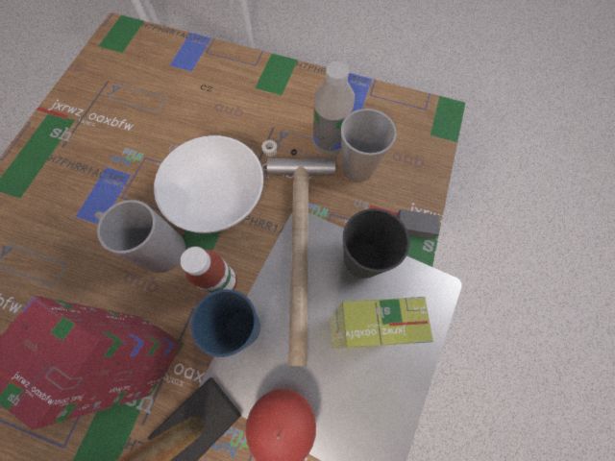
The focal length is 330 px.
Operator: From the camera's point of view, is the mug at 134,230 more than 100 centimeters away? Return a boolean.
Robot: False
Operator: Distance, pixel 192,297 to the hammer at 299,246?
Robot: It comes to 17.4 centimeters.
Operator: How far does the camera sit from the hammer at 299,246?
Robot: It's roughly 47.9 centimeters from the lens.
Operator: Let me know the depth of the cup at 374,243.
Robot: The depth is 49.4 centimeters.
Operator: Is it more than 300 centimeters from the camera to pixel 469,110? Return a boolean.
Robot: False
